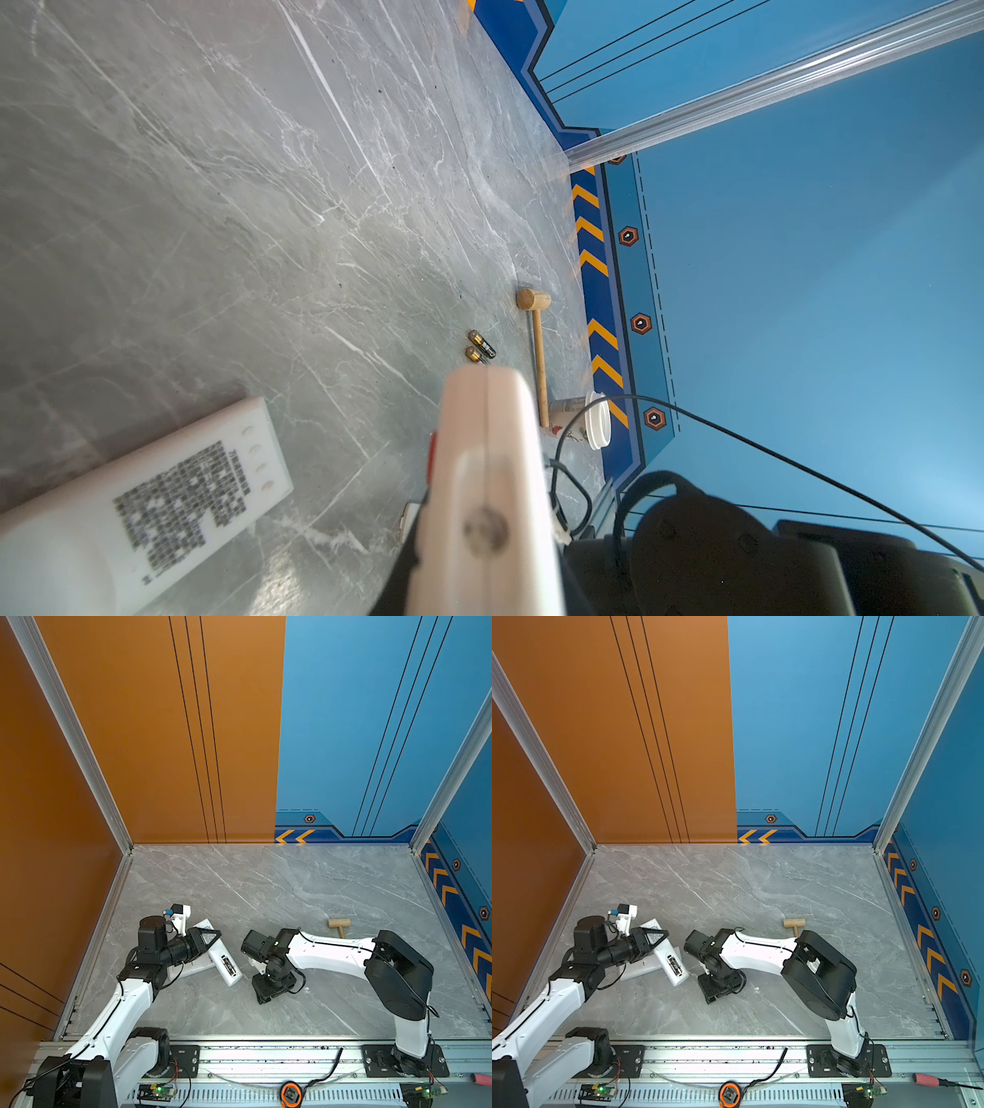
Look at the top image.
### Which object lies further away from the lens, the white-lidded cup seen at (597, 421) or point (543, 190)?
point (543, 190)

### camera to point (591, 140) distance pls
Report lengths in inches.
approx. 33.5 inches

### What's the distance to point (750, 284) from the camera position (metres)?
approx. 0.698 metres

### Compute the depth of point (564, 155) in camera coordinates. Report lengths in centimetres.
approx. 81.6 centimetres

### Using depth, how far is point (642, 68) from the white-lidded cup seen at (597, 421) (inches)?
approx. 24.3 inches

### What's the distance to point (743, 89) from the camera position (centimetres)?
approx. 70.2 centimetres

